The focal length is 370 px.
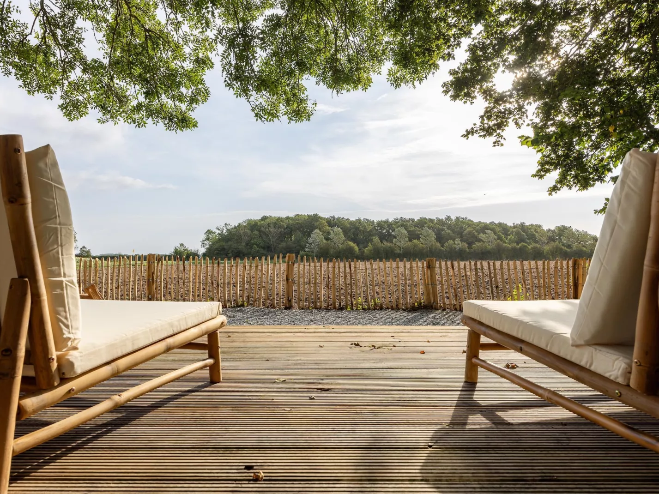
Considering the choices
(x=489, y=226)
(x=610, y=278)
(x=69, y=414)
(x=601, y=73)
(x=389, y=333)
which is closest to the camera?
(x=610, y=278)

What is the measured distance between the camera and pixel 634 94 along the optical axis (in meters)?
6.92

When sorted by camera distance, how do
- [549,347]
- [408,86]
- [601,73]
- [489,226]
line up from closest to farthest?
[549,347]
[601,73]
[408,86]
[489,226]

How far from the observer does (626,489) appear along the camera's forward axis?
1.35 metres

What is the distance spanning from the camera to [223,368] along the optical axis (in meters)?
2.97

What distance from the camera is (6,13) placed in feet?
27.7

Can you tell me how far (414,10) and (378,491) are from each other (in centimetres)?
866

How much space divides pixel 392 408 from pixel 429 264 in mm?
6591

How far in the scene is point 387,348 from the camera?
3540 millimetres

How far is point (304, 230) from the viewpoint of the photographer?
111 ft

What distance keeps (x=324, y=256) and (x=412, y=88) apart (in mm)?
23411

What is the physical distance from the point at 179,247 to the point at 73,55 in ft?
75.6

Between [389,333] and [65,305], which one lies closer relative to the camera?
[65,305]

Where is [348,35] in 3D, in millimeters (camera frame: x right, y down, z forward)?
(457, -4887, 8672)

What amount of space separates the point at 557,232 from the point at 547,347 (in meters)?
30.8

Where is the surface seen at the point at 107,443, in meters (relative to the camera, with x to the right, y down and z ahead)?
(-1.02, 0.91, 1.77)

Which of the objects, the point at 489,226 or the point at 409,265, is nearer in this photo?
the point at 409,265

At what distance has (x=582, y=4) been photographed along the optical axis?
25.1ft

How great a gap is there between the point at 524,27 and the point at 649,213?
8285 millimetres

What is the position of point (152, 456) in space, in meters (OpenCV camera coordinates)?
(-0.76, 0.91, 1.64)

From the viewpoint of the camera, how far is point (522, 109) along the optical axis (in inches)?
343

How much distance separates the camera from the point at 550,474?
1446mm

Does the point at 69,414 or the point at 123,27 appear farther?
the point at 123,27
